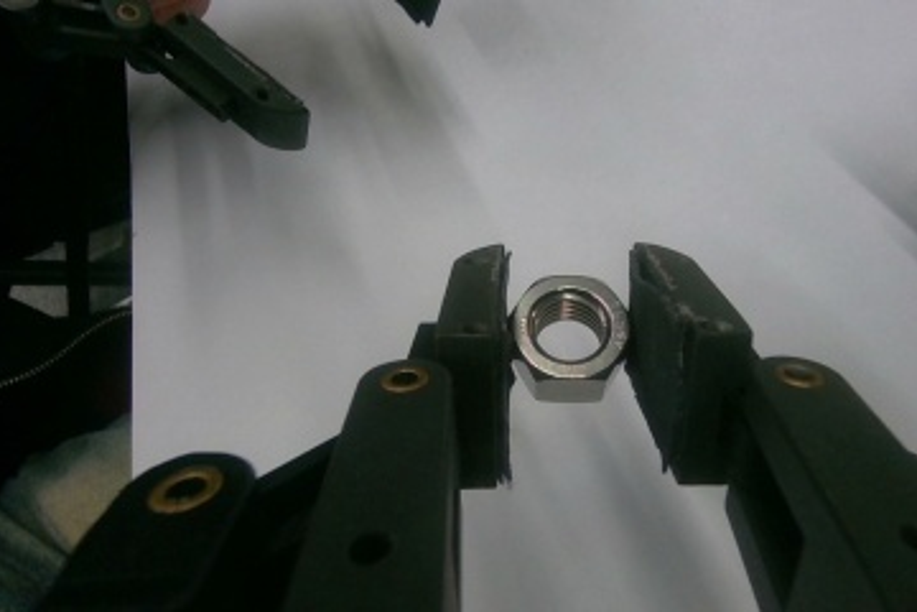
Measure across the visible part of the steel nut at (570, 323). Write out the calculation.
Actual span ≈ 2.1 cm
Edge pixels: (570, 276), (570, 401)
Span in pixels = 401 - 276 = 125 px
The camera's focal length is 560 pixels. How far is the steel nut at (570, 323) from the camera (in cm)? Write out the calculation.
Depth = focal length * actual span / span in pixels = 560 * 2.1 / 125 = 9.4 cm
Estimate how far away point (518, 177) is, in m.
0.19
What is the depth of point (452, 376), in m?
0.08
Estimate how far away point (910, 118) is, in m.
0.16
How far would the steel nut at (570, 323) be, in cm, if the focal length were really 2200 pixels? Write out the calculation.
Depth = focal length * actual span / span in pixels = 2200 * 2.1 / 125 = 37.0 cm
